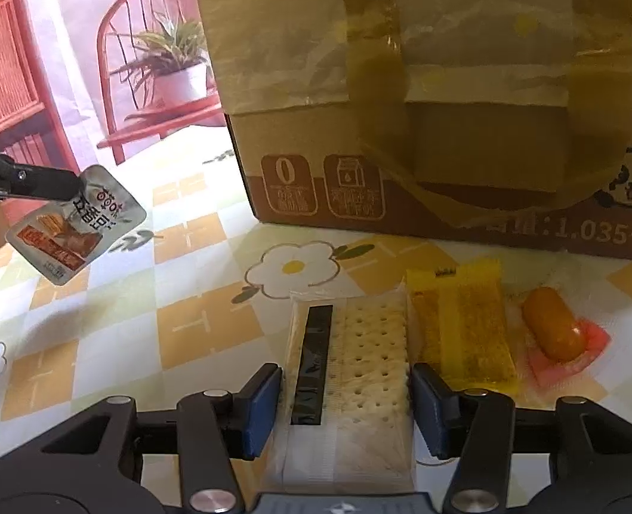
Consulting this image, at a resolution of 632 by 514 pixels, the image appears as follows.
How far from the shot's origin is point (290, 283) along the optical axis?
252mm

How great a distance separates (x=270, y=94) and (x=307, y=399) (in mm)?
192

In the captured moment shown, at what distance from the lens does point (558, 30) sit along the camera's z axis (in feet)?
0.52

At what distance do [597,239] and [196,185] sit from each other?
1.141 ft

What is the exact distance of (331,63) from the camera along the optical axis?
22.2 centimetres

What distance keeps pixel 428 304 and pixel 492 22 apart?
0.440ft

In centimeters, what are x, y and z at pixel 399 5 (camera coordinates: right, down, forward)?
(3.9, -12.2, 18.8)

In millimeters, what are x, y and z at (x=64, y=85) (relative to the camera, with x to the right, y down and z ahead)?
(-583, -392, 856)

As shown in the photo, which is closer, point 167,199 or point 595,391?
point 595,391

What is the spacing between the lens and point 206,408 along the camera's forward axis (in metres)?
0.09

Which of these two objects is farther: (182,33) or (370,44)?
(182,33)

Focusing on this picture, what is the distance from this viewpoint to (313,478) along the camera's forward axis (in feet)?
0.33

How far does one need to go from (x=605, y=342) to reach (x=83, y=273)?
343 millimetres

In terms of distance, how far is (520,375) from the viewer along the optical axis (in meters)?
0.16

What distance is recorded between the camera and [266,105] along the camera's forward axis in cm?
25.8

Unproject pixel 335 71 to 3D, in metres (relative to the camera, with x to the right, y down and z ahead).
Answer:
(0.009, -0.099, 0.224)

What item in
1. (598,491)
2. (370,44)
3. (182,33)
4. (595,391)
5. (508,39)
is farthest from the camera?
(182,33)

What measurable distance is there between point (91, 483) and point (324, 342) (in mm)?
88

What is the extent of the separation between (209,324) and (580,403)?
0.19 meters

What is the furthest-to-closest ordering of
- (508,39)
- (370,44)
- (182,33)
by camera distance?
(182,33)
(370,44)
(508,39)

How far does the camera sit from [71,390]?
20.8cm

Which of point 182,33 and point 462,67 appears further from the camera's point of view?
point 182,33

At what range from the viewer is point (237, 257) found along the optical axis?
28.9cm
